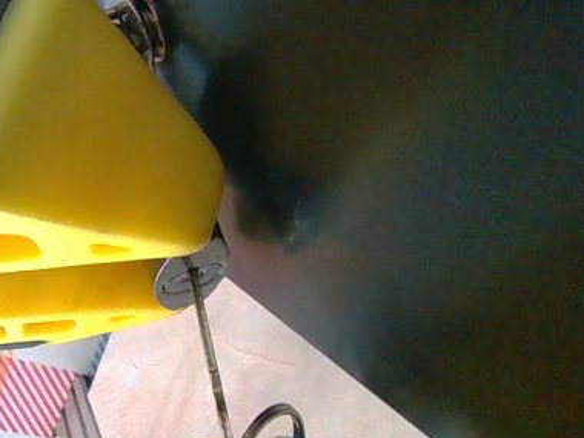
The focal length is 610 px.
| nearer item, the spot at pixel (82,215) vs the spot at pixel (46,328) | the spot at pixel (82,215) |
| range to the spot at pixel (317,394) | 11.8 in |
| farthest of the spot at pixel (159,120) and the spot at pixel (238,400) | the spot at pixel (238,400) |
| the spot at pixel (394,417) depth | 10.0 in |
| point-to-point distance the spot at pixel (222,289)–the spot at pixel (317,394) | 5.7 in |
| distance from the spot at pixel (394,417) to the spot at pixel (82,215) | 8.5 in |
